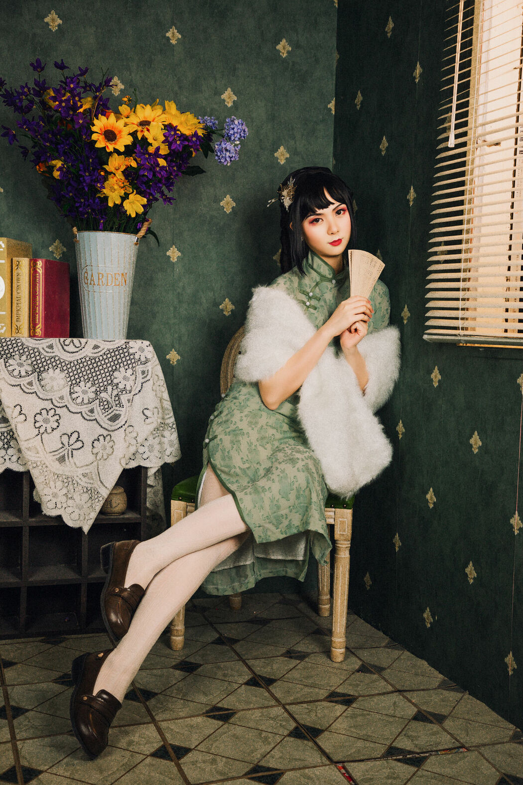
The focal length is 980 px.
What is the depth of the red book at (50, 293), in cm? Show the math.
Edge pixels: (50, 259), (49, 337)
True size ≈ 21.8 cm
Apparent size = √((50 - 49)² + (337 - 259)²) = 78 px
Distance from the camera = focal length × true size / apparent size = 980 × 21.8 / 78 = 273.9 cm
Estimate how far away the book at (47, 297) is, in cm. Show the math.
Edge pixels: (49, 259), (49, 337)
True size ≈ 21.9 cm
Apparent size = 337 - 259 = 78 px
Distance from the camera = focal length × true size / apparent size = 980 × 21.9 / 78 = 275.2 cm
